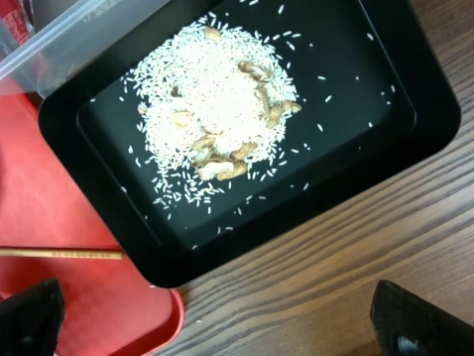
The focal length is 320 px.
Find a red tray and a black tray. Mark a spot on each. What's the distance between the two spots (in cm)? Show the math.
Red tray: at (36, 212), depth ≈ 31.5 cm
Black tray: at (360, 153), depth ≈ 26.6 cm
Offset in the image plane ≈ 30.2 cm
Depth offset = 31.5 − 26.6 = 4.9 cm
Straight-line distance = √(offset in the image plane² + depth offset²) = √(30.2² + 4.9²) = 30.6 cm
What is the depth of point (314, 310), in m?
0.309
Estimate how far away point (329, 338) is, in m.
0.315
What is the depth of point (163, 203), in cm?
29.6
